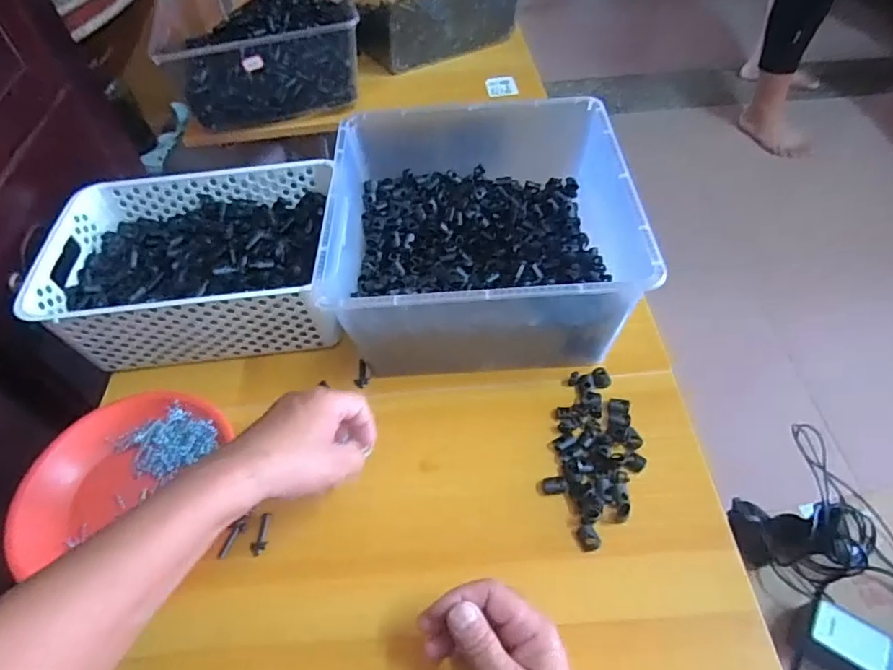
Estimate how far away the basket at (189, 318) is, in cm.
61.1
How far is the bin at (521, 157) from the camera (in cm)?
59.5
